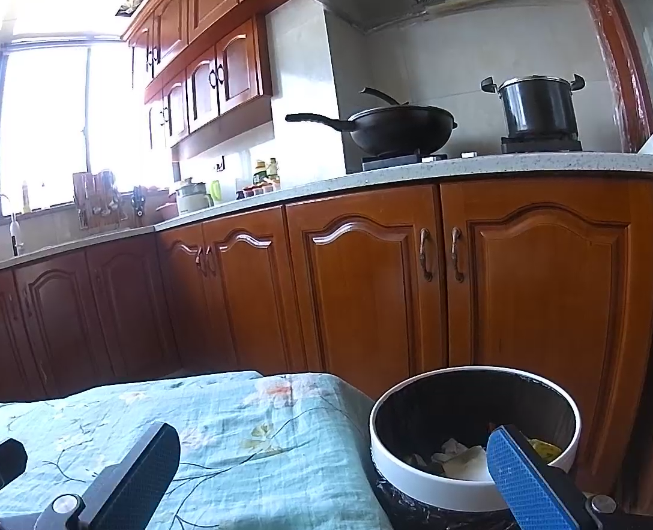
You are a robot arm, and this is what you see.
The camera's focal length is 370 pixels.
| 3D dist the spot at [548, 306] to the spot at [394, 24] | 47.2 in |
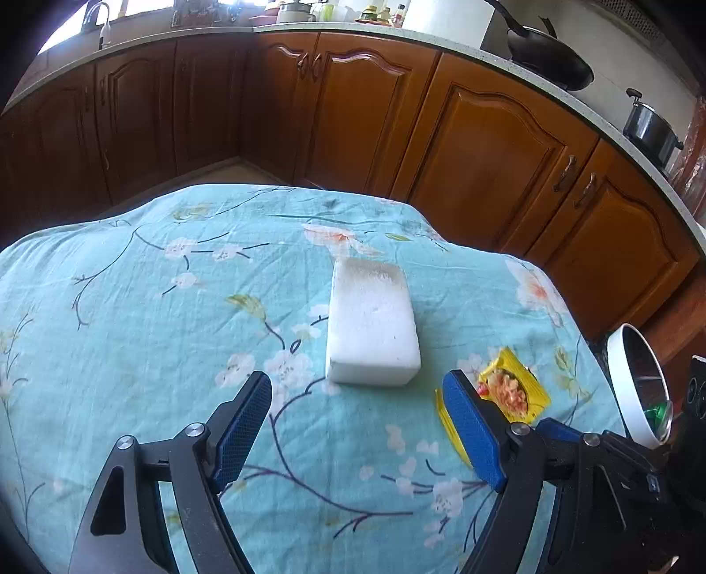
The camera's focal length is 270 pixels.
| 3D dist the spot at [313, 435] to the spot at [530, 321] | 8.2 in |
